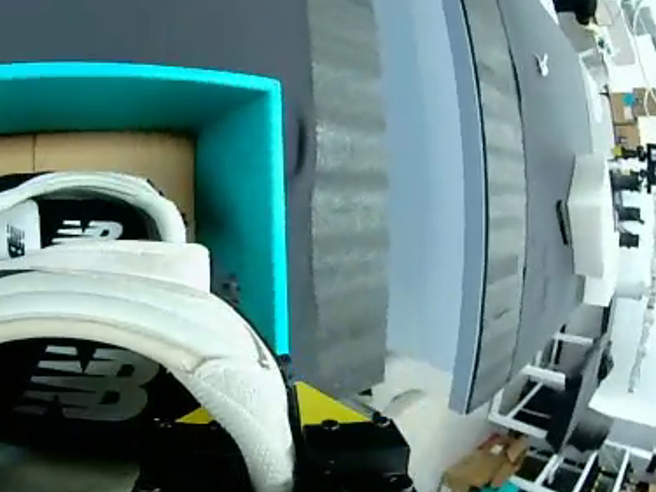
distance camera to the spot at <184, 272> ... 13.1 cm
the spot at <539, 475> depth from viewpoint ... 270.3 cm
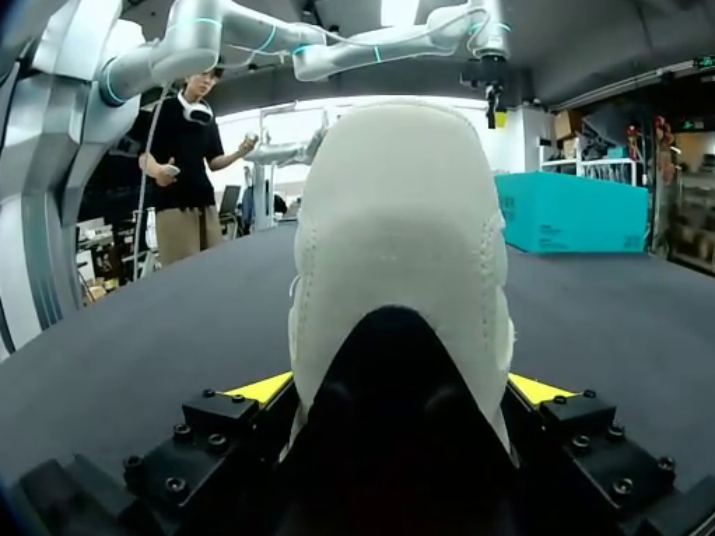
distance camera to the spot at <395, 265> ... 6.7 cm
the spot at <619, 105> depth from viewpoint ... 196.7 cm
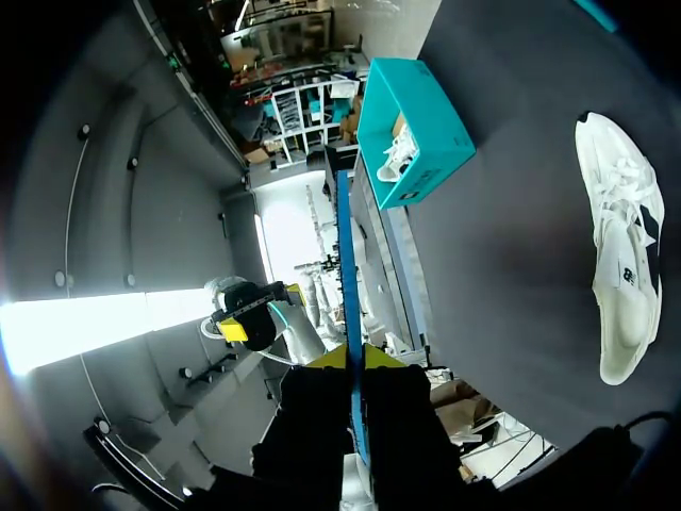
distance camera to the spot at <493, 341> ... 46.8 cm
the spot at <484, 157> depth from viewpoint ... 35.2 cm
